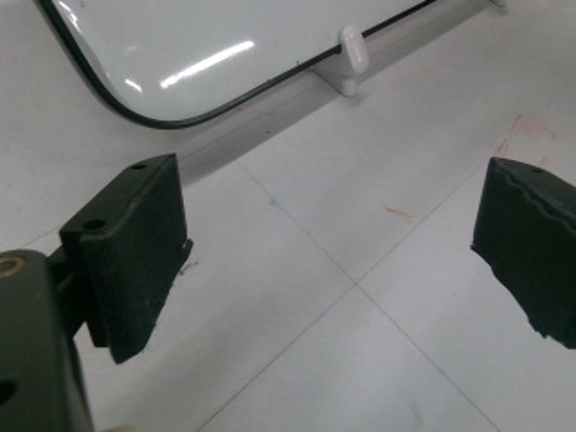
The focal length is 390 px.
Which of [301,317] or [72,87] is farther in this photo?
[72,87]

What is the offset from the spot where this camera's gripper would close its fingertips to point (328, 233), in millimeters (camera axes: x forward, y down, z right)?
(61, 12, 7)

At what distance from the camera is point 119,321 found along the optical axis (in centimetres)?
7.6

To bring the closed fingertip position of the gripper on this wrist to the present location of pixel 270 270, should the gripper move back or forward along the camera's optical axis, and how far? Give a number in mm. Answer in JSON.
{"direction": "forward", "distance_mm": 50}

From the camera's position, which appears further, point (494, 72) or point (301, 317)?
point (494, 72)

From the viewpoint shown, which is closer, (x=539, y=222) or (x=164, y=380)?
(x=539, y=222)

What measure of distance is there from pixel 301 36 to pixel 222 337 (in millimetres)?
133

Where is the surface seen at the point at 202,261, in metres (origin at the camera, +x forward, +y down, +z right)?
(0.156, 0.018, -0.033)

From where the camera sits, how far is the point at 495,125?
21.7cm

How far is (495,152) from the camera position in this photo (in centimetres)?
20.6

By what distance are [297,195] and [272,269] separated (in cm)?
3.8

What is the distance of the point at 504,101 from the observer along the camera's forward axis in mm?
229

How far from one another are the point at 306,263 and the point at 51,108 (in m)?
0.139

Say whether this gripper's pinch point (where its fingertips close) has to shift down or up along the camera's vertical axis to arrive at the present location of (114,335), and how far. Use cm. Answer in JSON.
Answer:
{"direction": "down", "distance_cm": 2.8}

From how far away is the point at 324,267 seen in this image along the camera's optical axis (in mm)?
161

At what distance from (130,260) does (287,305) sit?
0.084 metres

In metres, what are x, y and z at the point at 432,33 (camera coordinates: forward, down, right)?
(0.254, -0.122, 0.096)

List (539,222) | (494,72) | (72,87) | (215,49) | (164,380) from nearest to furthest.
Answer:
1. (539,222)
2. (164,380)
3. (215,49)
4. (72,87)
5. (494,72)

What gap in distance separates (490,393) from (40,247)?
7.03 inches

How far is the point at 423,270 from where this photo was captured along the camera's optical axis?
0.165 m

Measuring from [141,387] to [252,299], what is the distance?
4.7 centimetres

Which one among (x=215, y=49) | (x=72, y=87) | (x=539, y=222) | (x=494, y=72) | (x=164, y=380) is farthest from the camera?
(x=494, y=72)

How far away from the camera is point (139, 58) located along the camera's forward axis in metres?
0.141

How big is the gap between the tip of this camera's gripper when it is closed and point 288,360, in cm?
6.7

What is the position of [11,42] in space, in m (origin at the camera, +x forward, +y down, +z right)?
(0.204, -0.088, -0.140)

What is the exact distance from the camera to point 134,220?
79mm

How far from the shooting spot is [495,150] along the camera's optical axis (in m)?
0.207
